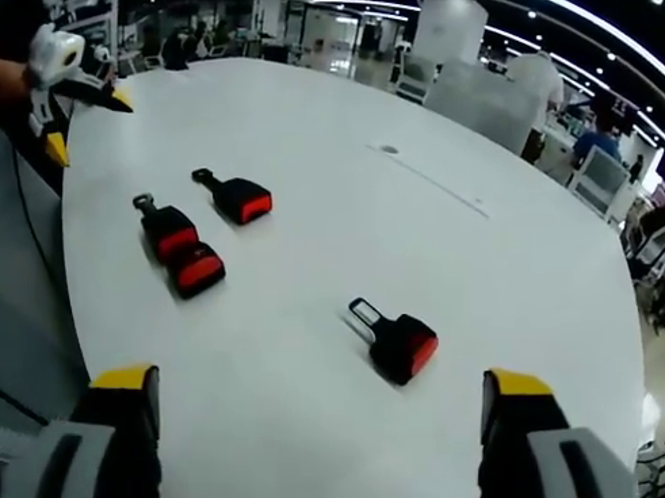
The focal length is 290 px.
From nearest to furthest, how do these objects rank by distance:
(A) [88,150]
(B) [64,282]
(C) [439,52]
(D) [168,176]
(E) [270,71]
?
1. (B) [64,282]
2. (D) [168,176]
3. (A) [88,150]
4. (E) [270,71]
5. (C) [439,52]

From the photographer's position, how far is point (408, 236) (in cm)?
37.0

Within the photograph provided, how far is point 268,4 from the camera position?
4.089 m

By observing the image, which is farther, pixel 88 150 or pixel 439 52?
pixel 439 52

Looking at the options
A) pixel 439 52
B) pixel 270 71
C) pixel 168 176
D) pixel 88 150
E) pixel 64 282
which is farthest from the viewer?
pixel 439 52

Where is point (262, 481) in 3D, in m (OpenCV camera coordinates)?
(-0.044, 0.162, 0.146)

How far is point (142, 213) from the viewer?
31.5 cm

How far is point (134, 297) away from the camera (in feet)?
0.753

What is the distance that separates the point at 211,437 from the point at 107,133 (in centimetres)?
70.4

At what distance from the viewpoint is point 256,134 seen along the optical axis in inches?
21.11

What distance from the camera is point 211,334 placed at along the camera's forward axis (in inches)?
8.80

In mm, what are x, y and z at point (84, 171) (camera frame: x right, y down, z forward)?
(-457, -147, 370)

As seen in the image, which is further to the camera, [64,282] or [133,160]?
[133,160]

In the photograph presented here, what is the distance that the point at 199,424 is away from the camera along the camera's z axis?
0.545 ft

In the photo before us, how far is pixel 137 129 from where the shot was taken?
1.693 feet

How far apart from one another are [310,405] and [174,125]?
635mm

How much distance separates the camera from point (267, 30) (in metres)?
4.509

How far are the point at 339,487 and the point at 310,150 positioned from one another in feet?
1.661

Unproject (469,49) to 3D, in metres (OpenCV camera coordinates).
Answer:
(2.516, -3.493, 3.736)

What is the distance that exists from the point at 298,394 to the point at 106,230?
30.5 cm

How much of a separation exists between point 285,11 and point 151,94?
18.266 feet

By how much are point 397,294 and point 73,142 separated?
781 millimetres
